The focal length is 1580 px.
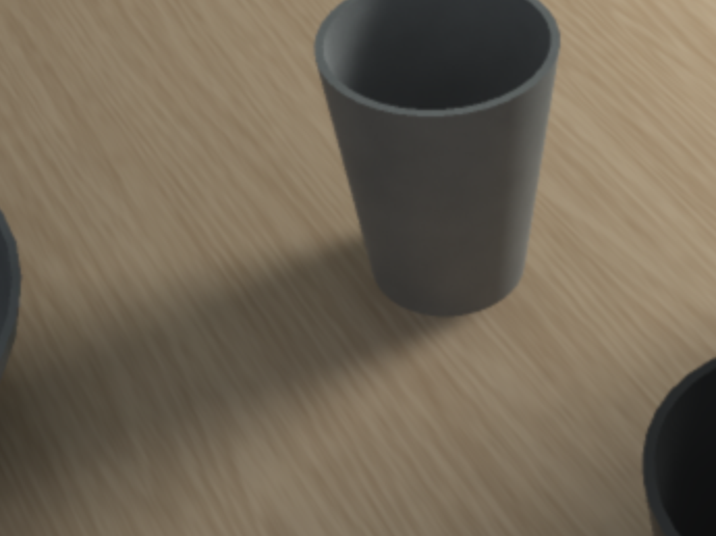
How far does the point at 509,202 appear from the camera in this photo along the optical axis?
0.523 metres

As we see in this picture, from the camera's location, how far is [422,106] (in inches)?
22.32

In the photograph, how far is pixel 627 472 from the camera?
1.643 feet

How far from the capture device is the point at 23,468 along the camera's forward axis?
0.522 m

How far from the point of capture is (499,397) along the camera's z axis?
52.8 cm

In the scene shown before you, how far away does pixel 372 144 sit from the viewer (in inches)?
19.75

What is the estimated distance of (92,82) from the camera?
0.676 metres
